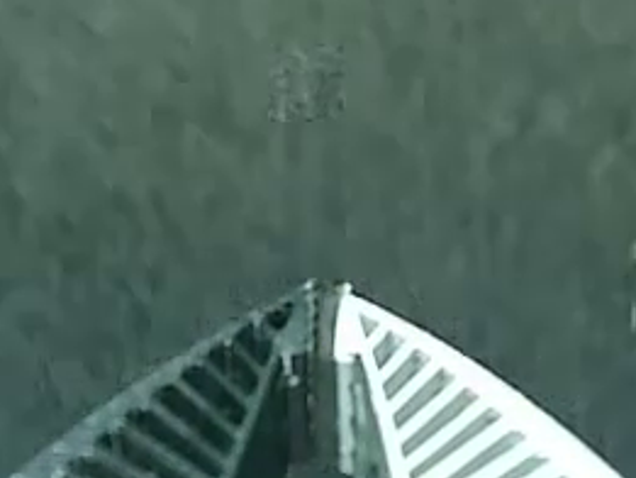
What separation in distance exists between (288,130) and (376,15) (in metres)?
0.022

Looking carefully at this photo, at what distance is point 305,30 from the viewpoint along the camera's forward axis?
0.169 meters

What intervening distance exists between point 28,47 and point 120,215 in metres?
0.031

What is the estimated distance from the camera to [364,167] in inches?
6.50

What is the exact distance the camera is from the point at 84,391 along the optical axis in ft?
0.561

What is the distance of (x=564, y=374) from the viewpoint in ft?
0.514

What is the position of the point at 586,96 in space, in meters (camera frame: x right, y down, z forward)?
(0.040, -0.021, 0.159)

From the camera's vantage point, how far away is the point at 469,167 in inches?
6.38

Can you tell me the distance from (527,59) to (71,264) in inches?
2.99

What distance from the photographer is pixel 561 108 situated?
16.0 cm

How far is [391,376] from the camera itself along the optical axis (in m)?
0.120

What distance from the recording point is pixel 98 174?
0.173m

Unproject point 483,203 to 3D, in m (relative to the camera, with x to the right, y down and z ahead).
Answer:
(0.024, -0.005, 0.161)

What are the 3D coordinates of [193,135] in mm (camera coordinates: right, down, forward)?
(-19, -16, 171)

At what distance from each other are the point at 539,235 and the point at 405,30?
37 millimetres

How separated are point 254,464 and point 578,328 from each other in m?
0.060

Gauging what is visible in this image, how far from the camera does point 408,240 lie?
16.3 centimetres
